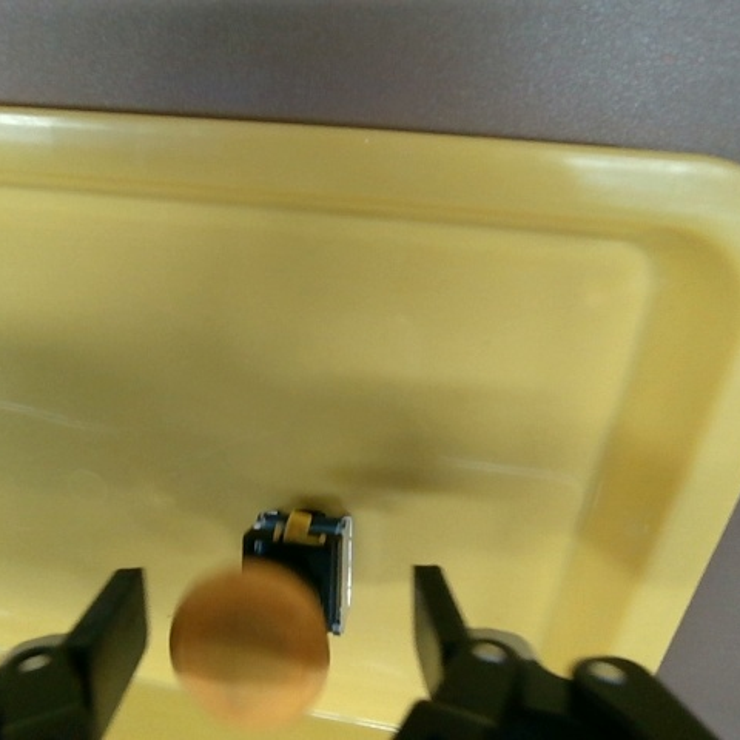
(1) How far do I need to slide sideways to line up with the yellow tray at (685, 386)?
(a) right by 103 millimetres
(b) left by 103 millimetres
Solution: a
